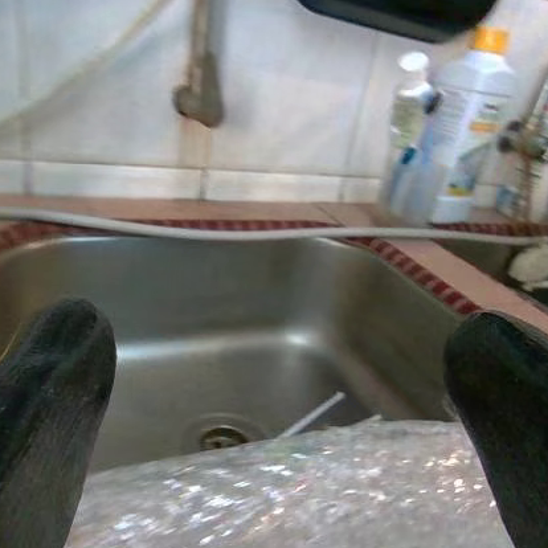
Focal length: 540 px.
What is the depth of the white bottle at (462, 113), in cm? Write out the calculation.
True size ≈ 23.1 cm
Endpoints: (423, 223), (493, 29)
Size in pixels = sqrt((493 - 423)^2 + (223 - 29)^2) = 206 px
Depth = focal length * true size / size in pixels = 540 * 23.1 / 206 = 60.6 cm
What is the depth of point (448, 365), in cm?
10.5
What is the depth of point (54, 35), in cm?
48.9
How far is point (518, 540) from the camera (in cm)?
8.1
